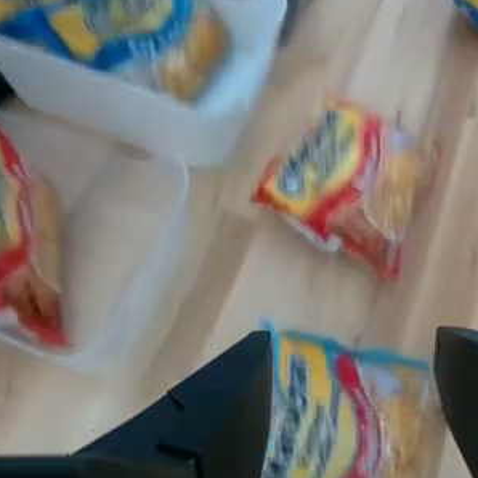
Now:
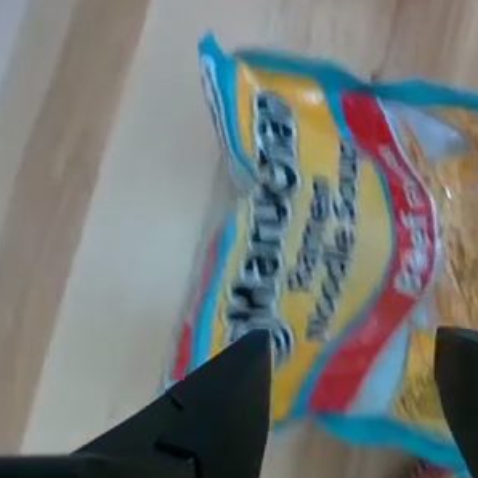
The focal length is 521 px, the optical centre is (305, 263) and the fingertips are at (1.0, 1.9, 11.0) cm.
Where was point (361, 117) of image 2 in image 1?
[345, 371]
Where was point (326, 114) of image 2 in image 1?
[325, 368]
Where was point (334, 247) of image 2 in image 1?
[324, 444]
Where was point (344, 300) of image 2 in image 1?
[327, 476]
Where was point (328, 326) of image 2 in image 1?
out of view
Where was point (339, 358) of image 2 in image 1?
out of view
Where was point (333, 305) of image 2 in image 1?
out of view
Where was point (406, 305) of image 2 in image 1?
out of view
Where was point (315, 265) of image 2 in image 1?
[313, 453]
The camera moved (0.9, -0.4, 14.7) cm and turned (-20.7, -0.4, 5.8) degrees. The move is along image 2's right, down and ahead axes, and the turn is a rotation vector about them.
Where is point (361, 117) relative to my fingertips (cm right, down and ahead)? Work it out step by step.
In image 1: (345, 371)
Lens distortion: small
Corrected for the turn = (345, 371) rotated by (20.7, 0.4, -5.8) degrees = (349, 176)
Parallax in y = 176 - 117 = 59 px
Pixels from centre = 176 - 263 = -87 px
Depth = (focal length * move down - pixels from centre * move ahead) / parallax = (521 * (-0.4) - (-87) * 14.7) / 59 = (-208.4 - (-1278.9)) / 59 = 1070.5 / 59 = 18.1 cm
Right of the camera = (x - centre x) * depth / focal length = (361 - 305) * 18.1 / 521 = 1.9 cm
Down from the camera = (y - centre y) * depth / focal length = (117 - 263) * 18.1 / 521 = -5.1 cm
Offset = (right, down, depth) - fingertips = (1.9, -5.1, 18.1) - (1.0, 1.9, 11.0) = (0.9, -7.0, 7.1) cm
Between the fingers? no
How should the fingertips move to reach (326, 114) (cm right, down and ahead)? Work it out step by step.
In image 1: (325, 368)
Lens distortion: small
Corrected for the turn = (325, 368) rotated by (20.7, 0.4, -5.8) degrees = (329, 175)
Parallax in y = 175 - 114 = 61 px
Pixels from centre = 175 - 263 = -88 px
Depth = (focal length * move down - pixels from centre * move ahead) / parallax = (521 * (-0.4) - (-88) * 14.7) / 61 = (-208.4 - (-1293.6)) / 61 = 1085.2 / 61 = 17.8 cm
Right of the camera = (x - centre x) * depth / focal length = (326 - 305) * 17.8 / 521 = 0.7 cm
Down from the camera = (y - centre y) * depth / focal length = (114 - 263) * 17.8 / 521 = -5.1 cm
Offset = (right, down, depth) - fingertips = (0.7, -5.1, 17.8) - (1.0, 1.9, 11.0) = (-0.3, -7.0, 6.8) cm
Between the fingers? no
